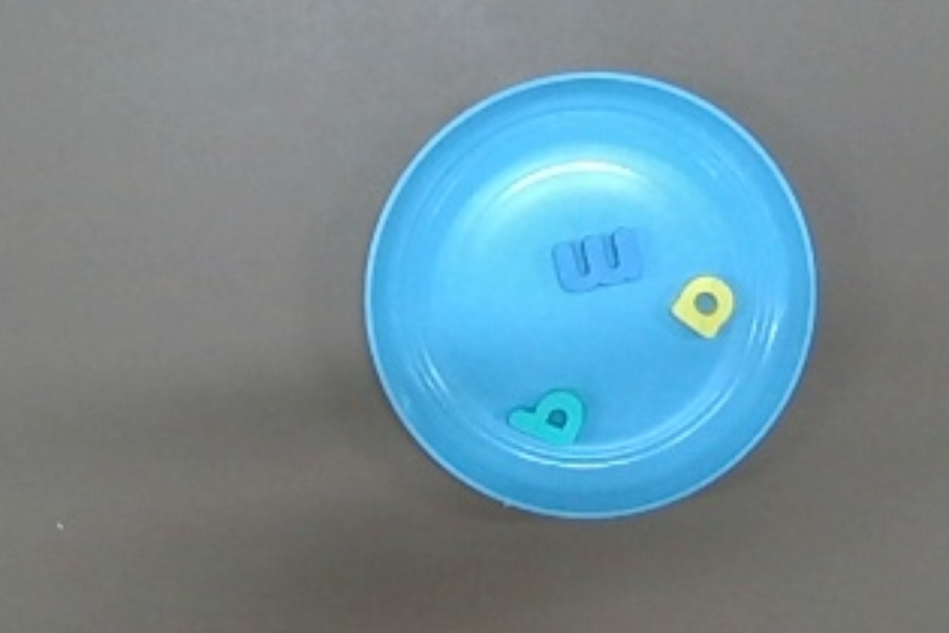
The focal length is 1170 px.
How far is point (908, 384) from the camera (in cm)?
54.3
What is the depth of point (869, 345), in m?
0.54
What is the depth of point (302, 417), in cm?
54.2
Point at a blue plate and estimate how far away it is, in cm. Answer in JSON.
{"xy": [591, 269], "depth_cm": 52.8}
